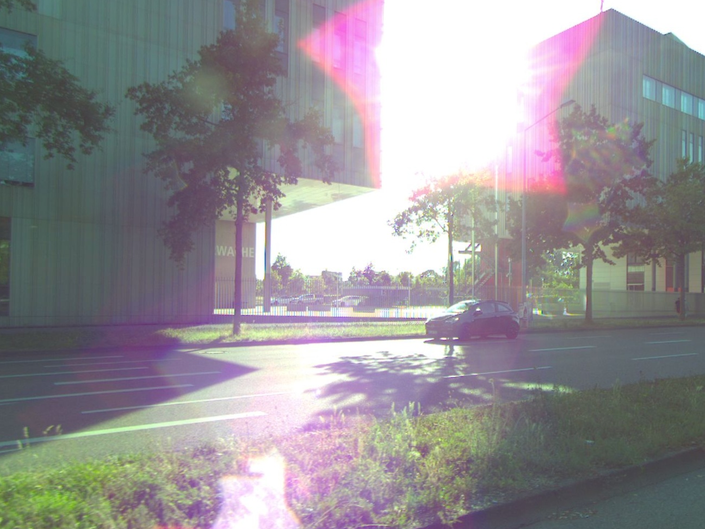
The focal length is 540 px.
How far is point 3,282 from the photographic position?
67.8 feet

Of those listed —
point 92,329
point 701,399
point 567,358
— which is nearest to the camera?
point 701,399

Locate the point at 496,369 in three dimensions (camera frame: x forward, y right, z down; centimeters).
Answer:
(983, 267, 187)

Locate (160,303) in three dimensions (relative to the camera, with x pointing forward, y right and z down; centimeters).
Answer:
(2370, -851, 166)

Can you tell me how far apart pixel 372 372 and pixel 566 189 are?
21.1 m

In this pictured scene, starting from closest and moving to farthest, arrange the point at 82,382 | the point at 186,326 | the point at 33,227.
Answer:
the point at 82,382 < the point at 186,326 < the point at 33,227

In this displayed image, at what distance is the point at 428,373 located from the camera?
9.41 meters

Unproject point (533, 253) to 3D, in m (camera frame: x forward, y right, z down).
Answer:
(27.49, 9.29, -0.54)

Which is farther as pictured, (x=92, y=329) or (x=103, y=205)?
(x=103, y=205)

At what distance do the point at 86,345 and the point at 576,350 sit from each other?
42.9ft

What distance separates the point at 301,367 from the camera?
10178 millimetres

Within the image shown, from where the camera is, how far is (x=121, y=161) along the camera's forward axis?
75.7 feet

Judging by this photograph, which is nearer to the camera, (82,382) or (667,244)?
(82,382)

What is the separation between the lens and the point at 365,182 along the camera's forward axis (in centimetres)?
2990

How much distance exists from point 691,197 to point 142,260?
30.8 m

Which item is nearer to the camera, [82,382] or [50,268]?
[82,382]

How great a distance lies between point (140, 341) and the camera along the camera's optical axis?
1555cm

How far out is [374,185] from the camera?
30.3m

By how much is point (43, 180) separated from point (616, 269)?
6118 centimetres

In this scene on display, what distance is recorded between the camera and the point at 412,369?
9.91 metres

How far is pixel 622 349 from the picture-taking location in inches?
553

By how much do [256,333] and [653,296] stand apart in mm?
40013

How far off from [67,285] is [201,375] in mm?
15389
